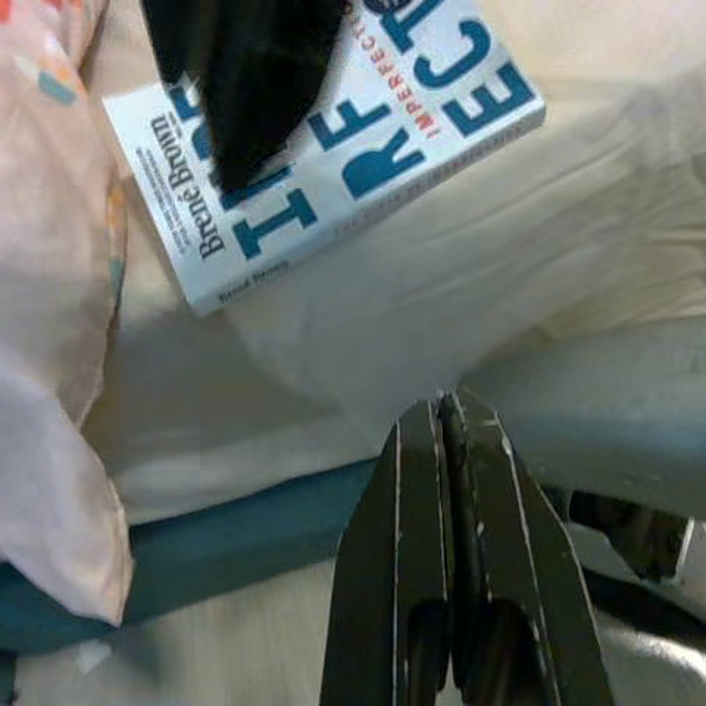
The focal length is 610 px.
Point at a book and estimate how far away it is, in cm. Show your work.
Position in the image: (425, 94)
Endpoints: (149, 209), (510, 57)
Size in pixels = sqrt((510 - 149)^2 + (209 - 57)^2) = 392 px
Real size: about 20.3 cm
Depth = focal length * real size / size in pixels = 610 * 20.3 / 392 = 31.6 cm
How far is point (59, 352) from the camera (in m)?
0.250
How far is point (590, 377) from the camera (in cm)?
26.7
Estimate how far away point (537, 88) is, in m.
0.317
